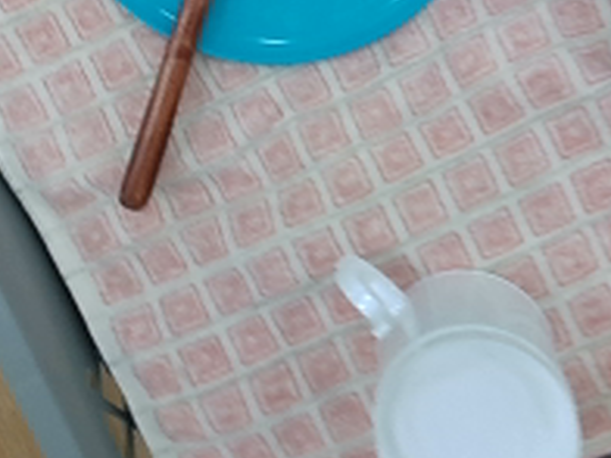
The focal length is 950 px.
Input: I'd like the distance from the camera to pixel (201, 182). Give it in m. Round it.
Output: ~0.39 m
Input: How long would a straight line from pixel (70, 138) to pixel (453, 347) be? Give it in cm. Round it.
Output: ~19 cm
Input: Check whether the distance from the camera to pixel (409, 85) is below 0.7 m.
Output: yes
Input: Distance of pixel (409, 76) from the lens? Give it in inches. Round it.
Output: ~15 in
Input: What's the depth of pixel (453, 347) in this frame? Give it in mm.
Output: ~308 mm
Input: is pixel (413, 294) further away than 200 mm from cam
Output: yes
